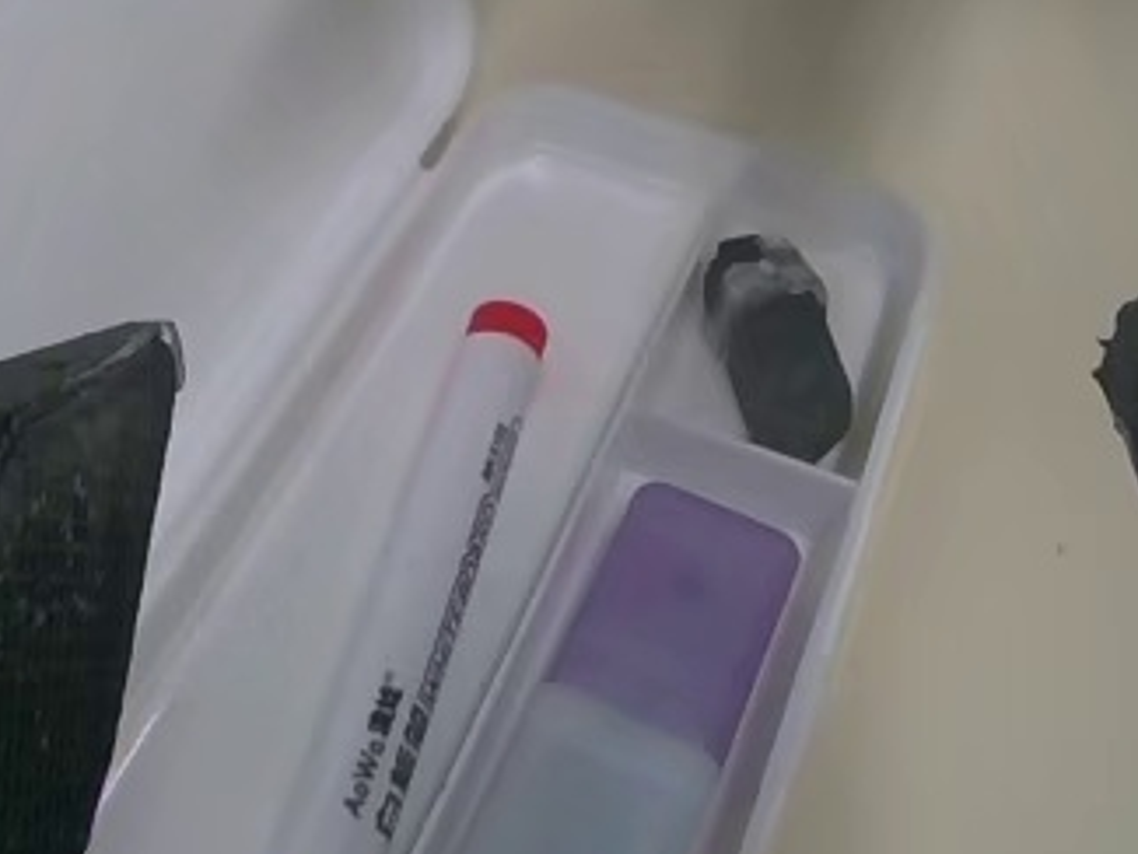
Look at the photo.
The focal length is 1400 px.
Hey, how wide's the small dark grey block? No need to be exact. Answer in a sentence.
I'd put it at 0.02 m.
